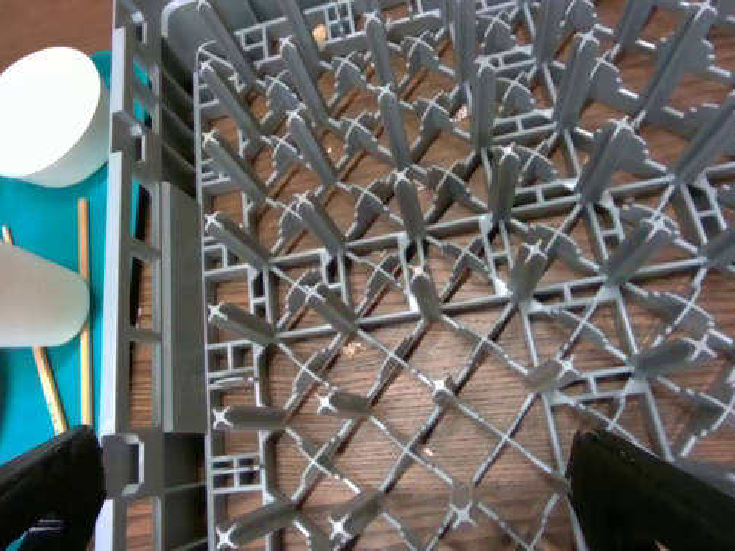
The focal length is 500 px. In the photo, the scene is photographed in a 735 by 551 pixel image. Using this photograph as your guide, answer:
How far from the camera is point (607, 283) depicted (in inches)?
11.37

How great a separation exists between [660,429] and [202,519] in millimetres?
263

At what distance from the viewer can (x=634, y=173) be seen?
315mm

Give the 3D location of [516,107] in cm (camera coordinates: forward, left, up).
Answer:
(33.9, -10.0, 11.3)

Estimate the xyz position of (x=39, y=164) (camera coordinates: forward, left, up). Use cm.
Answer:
(36.2, 25.1, 8.5)

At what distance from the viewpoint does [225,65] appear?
390 mm

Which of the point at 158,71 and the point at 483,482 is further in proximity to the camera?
the point at 158,71

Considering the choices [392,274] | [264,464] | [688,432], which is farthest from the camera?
[392,274]

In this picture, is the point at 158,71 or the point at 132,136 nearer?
the point at 132,136

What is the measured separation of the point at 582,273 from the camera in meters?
0.302

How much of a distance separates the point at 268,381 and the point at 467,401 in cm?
12.7

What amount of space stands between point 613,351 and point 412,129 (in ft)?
0.638

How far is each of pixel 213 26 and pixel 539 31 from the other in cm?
21.5

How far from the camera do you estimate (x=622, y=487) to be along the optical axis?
0.081 meters

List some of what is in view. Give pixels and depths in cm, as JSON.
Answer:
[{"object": "grey dish rack", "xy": [160, 184], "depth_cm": 31.6}]

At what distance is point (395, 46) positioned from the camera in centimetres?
36.8

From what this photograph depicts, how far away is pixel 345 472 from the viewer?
0.979 feet

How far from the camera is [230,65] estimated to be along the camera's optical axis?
38.9 cm
